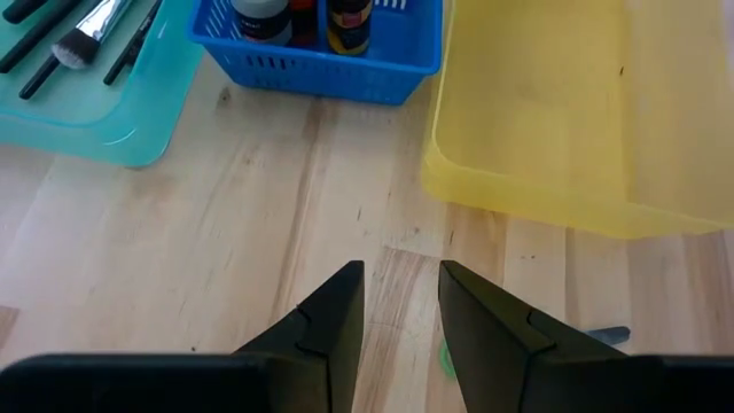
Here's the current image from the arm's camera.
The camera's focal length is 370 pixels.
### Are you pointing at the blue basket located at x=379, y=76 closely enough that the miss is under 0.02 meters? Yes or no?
no

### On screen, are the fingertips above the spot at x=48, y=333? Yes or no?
yes

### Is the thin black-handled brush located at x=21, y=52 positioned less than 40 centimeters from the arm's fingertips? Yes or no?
yes

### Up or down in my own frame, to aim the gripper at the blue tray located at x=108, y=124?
up

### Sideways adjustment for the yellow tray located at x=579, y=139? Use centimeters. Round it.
15 centimeters right

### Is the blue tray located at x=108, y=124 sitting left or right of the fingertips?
left

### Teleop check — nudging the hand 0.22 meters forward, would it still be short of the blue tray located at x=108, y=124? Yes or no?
no

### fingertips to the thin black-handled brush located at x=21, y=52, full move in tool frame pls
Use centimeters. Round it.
25 centimeters left; 7 centimeters up; 18 centimeters forward

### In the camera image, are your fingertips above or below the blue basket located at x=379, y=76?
below

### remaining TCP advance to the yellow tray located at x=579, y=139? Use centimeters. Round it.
20 centimeters

